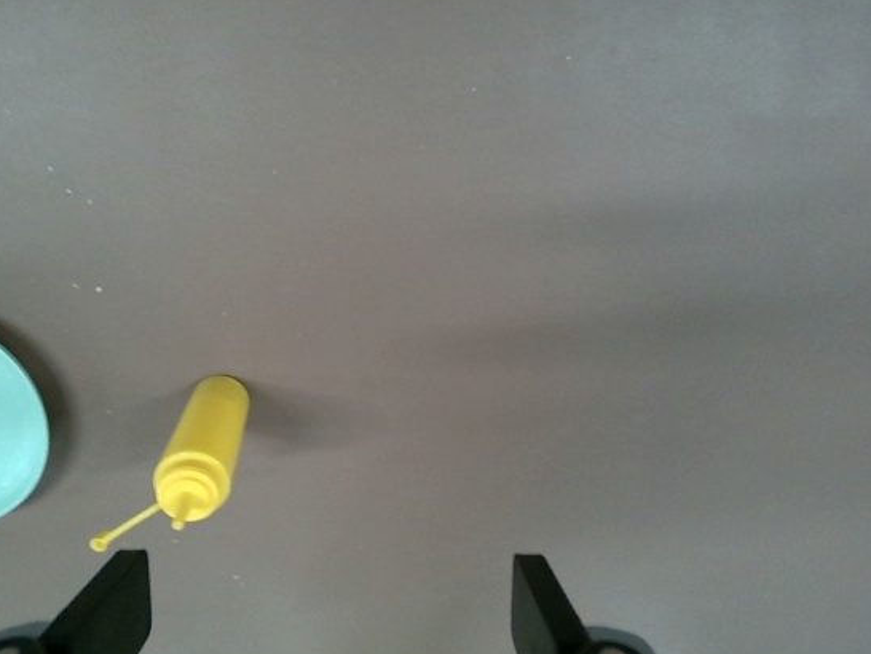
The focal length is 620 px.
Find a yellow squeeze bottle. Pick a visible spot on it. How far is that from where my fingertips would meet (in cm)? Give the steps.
Where the fingertips would meet: at (338, 566), depth ≈ 16.4 cm
Yellow squeeze bottle: at (192, 479), depth ≈ 38.3 cm
Forward = object depth − fingertip depth = 38.3 − 16.4 = 21.9 cm
Right of the fingertips ≈ -10.5 cm
Down from the fingertips ≈ 2.6 cm
Total distance = √(forward² + right² + down²) = √(21.9² + (-10.5)² + 2.6²) = 24.4 cm
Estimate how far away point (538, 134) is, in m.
0.470
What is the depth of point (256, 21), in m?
0.435
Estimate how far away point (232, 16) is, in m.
0.433
